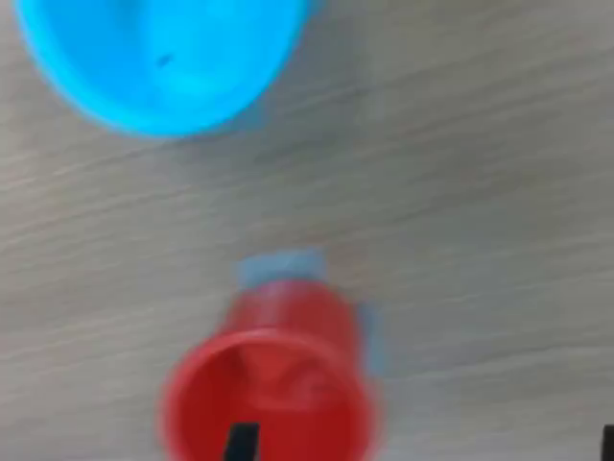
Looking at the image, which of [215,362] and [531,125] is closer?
[531,125]

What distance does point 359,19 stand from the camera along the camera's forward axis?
0.863 feet

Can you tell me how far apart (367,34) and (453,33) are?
37 millimetres

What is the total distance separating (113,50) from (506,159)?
0.600ft

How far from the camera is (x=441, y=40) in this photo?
0.862 feet

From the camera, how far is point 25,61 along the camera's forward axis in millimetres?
284

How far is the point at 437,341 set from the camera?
316mm

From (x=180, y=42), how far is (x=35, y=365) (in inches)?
8.10

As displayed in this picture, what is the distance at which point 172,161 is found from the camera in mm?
295

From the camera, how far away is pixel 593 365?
312 millimetres

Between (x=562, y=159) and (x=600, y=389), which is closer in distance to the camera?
(x=562, y=159)

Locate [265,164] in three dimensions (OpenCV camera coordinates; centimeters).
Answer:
(-2.0, -3.4, 29.0)

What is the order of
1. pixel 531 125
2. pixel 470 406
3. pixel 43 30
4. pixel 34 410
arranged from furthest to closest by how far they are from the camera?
pixel 34 410 → pixel 470 406 → pixel 531 125 → pixel 43 30

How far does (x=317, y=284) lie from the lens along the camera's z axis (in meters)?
0.310

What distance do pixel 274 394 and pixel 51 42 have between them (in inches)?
8.33

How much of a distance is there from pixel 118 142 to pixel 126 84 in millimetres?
61

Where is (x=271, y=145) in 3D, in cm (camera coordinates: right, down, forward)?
(-1.7, -4.3, 28.7)

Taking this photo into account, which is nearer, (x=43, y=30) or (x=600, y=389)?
(x=43, y=30)

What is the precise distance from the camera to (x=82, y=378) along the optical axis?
0.344 meters

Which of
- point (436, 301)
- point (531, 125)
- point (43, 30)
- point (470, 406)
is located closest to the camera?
point (43, 30)

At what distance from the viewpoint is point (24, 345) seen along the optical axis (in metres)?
0.340

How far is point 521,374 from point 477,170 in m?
0.117

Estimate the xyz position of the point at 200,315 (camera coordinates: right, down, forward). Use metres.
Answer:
(-0.058, 0.046, 0.323)
